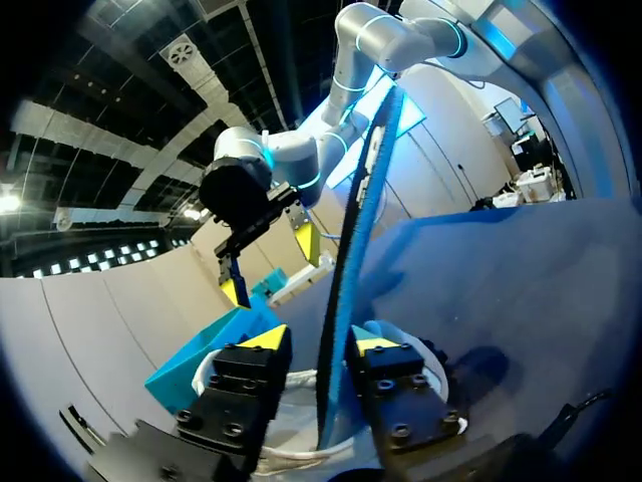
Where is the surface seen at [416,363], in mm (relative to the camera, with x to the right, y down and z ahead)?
(39, 47, 70)

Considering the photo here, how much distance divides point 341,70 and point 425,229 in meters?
0.52

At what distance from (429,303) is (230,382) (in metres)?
0.31

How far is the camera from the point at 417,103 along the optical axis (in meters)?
1.82

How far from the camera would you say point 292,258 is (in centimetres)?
224.8

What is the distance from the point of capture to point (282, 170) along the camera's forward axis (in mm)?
389

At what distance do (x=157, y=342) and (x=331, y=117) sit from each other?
226.3 centimetres

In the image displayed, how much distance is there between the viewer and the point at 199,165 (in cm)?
479.5

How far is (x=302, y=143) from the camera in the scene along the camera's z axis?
366 millimetres

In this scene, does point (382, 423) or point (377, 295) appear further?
point (377, 295)

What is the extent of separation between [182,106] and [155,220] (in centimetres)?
371.8

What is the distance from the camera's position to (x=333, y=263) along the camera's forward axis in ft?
6.47

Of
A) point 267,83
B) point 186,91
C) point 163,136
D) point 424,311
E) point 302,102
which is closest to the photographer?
point 424,311

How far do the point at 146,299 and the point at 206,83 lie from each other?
4.05m

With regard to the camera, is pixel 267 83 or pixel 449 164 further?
pixel 267 83

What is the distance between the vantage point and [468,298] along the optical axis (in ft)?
0.76

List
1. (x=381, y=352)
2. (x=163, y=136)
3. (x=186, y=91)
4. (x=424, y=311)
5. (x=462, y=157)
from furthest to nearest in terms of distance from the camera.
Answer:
(x=163, y=136) > (x=186, y=91) > (x=462, y=157) > (x=424, y=311) > (x=381, y=352)

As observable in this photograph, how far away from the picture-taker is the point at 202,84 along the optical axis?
2.84 m

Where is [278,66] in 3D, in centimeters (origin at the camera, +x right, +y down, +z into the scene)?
(-89.2, -391.9, 334.5)

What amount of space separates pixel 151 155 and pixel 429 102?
5.43 m

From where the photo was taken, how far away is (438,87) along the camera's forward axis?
5.620 ft

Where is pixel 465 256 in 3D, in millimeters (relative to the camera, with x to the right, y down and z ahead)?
(269, 19, 322)

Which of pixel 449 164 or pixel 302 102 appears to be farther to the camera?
pixel 302 102
